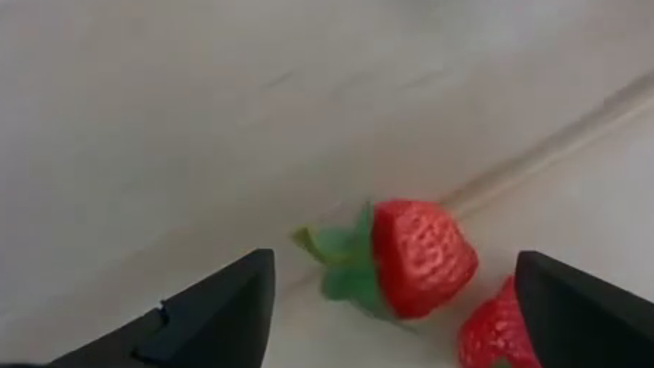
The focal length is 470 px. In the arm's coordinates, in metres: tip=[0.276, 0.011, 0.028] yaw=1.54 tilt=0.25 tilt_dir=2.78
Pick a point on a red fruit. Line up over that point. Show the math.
Red fruit: at (426, 256)
Spot straight below the gripper: (395, 266)
Offset right in the image ≈ 0.008 m
Offset up in the image ≈ 0.002 m
Image right, in the arm's axes = (cos(yaw), sin(yaw)) = (cos(1.54), sin(1.54)) = (0.031, 1.000)
Image up, in the arm's axes = (-sin(yaw), cos(yaw)) = (-1.000, 0.031)
Move = offset right × image right + offset up × image up = 0.008 × (0.031, 1.000) + 0.002 × (-1.000, 0.031) = (-0.002, 0.008) m
Target = tip + move = (0.276, 0.011) + (-0.002, 0.008) = (0.274, 0.019) m
Length of the move = √((-0.002)² + 0.008²) = 0.008 m
Already lined up (within 0.02 m)? 0.008 < 0.02, so yes
